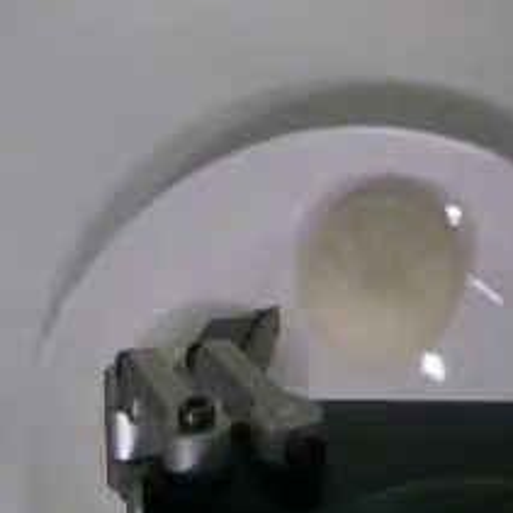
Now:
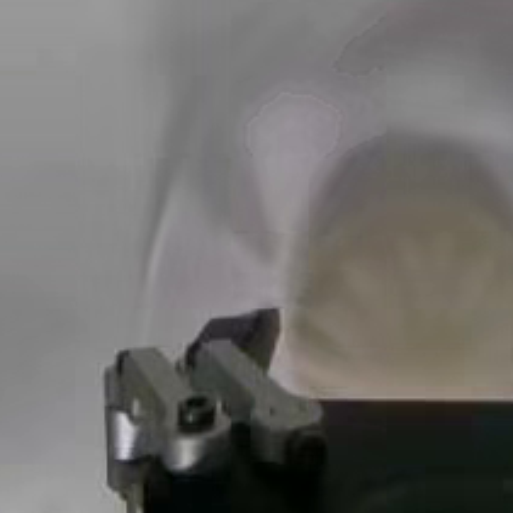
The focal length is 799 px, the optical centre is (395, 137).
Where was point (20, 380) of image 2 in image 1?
out of view
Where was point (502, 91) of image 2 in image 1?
[279, 260]
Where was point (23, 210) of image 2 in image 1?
out of view
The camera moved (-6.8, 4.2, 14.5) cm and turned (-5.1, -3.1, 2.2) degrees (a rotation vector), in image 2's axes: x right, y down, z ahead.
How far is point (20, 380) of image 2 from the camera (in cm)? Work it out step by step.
Match in image 1: out of view, so can't triangulate
Depth by eye ≈ 25.7 cm
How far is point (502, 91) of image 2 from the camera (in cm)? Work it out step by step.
Match in image 1: (279, 260)
Lens distortion: small
Corrected for the turn = (279, 260) rotated by (5.1, 3.1, -2.2) degrees = (327, 191)
Shift in x = 327 - 502 = -175 px
Pixels from centre = 327 - 395 = -68 px
Depth = (focal length · move right - pixels from centre · move ahead) / shift = (799 · (-6.8) - (-68) · 14.5) / (-175) = (-5433.2 - (-986)) / (-175) = -4447.2 / (-175) = 25.4 cm
